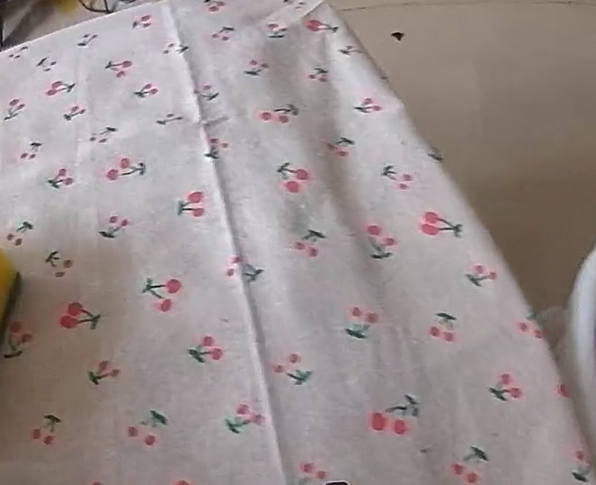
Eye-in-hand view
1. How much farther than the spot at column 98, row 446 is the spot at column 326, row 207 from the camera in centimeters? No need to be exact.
6 centimetres
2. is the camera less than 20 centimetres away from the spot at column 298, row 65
no
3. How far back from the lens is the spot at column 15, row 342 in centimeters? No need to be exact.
20 centimetres
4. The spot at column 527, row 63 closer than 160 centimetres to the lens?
yes
